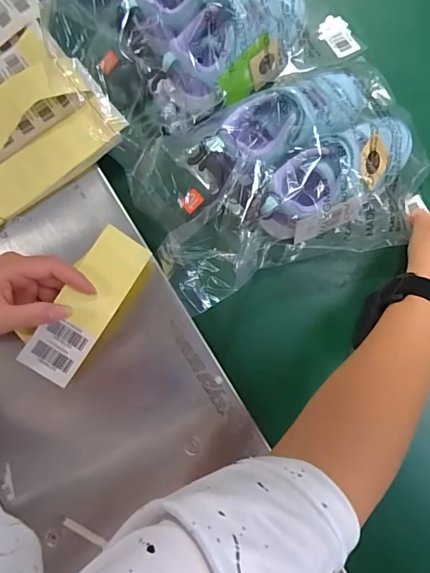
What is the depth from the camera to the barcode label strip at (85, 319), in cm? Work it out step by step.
Edges: (126, 235), (33, 370)
Actual span across the view ≈ 15.5 cm
Span in the image = √((126 − 33)² + (370 − 235)²) = 164 px
Focal length ≈ 410 px
Depth = focal length × actual span / span in the image = 410 × 15.5 / 164 = 38.8 cm
